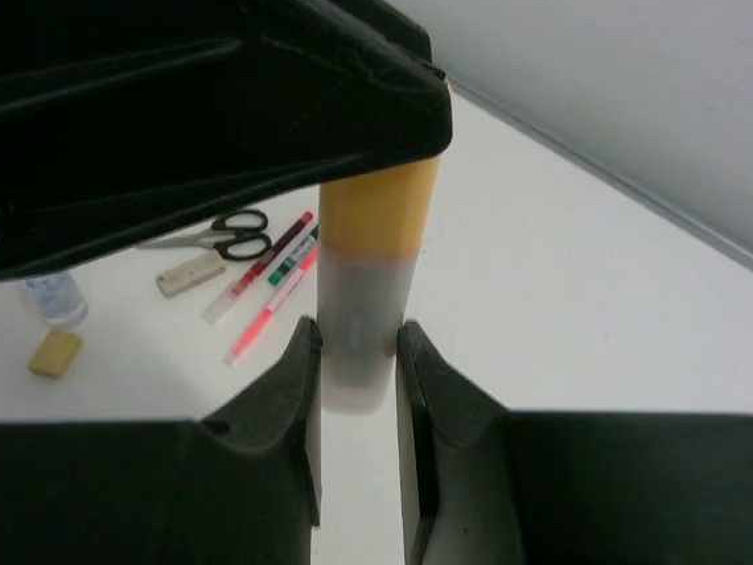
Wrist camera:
1. Would you say the small eraser near (60, 347) is wider than 4 centimeters?
a. No
b. Yes
a. No
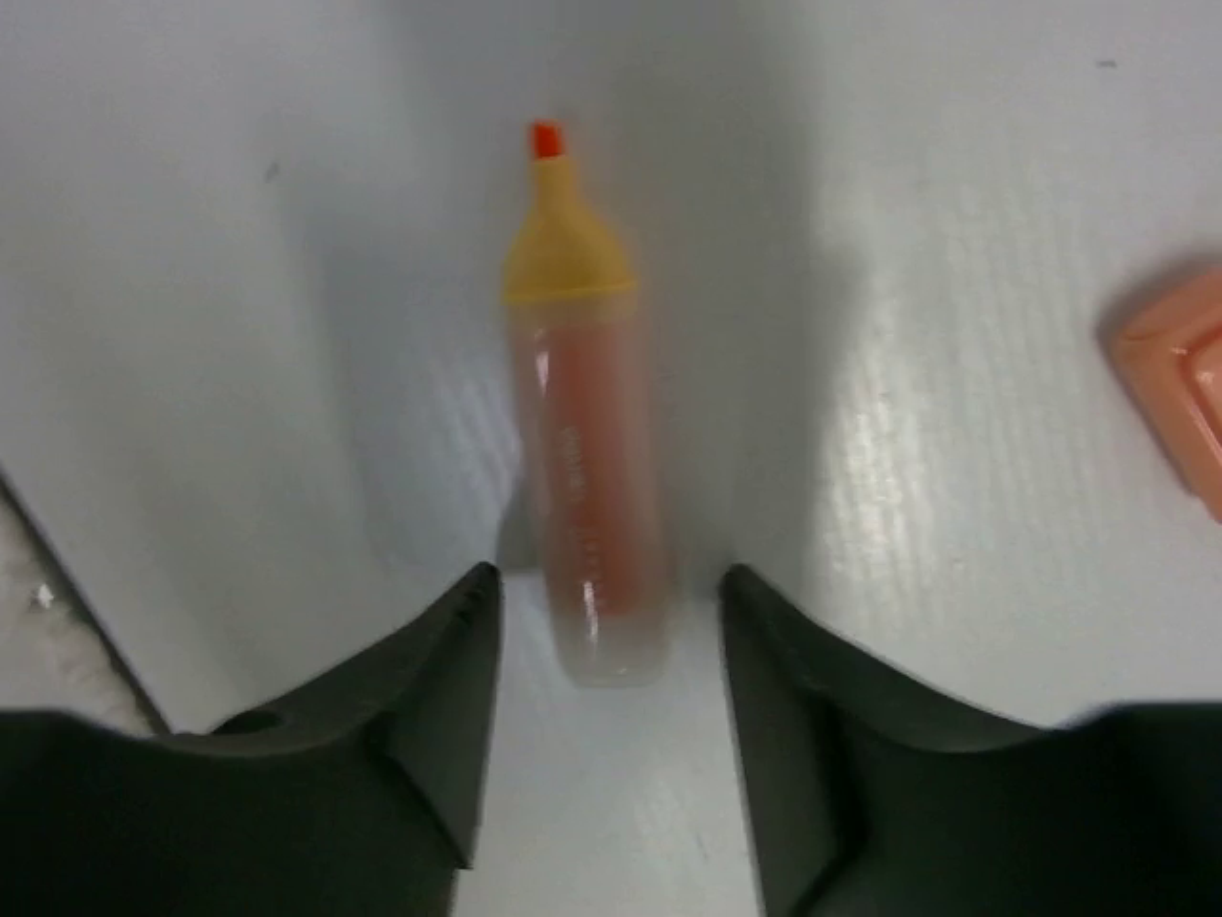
2. Would you say the stubby orange highlighter near (569, 285) is wider than 5 centimeters?
a. No
b. Yes
a. No
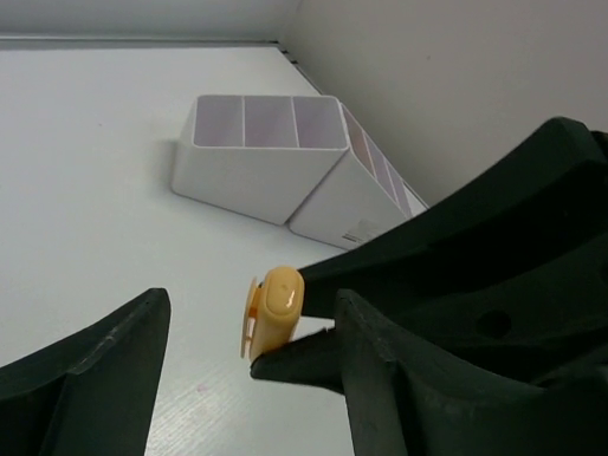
3. Would you say the white organiser near (253, 152) is wider than 40 centimeters?
a. No
b. Yes
a. No
